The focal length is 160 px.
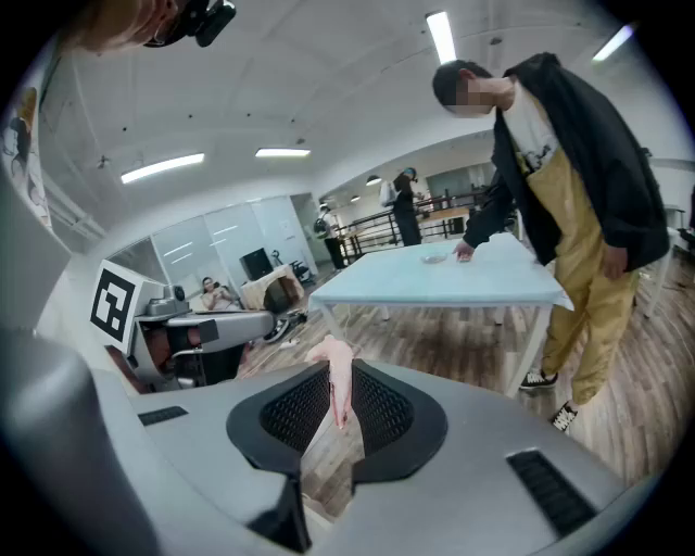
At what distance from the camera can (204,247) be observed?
2501 mm

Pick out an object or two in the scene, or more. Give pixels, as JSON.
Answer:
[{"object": "pale pink shrimp", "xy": [338, 382]}]

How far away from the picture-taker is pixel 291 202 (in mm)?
3896

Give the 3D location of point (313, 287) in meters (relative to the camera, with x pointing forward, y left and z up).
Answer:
(3.555, 0.715, -0.220)

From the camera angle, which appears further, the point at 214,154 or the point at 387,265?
the point at 214,154

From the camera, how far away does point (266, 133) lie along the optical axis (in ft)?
8.254

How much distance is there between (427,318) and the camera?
1498mm

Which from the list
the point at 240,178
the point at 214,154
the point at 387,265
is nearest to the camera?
the point at 387,265

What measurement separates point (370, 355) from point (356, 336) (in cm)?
32.3

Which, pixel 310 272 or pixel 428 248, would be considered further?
pixel 310 272

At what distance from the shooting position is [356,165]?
3.488 meters

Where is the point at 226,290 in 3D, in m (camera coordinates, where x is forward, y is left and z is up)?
(2.431, 2.027, -0.226)

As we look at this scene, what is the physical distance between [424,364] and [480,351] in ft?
1.439

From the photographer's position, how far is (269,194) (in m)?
3.428

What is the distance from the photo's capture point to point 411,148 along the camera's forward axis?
270.5 cm

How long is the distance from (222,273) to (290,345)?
2120 mm

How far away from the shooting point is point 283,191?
368.9cm

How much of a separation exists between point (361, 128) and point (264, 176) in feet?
8.081
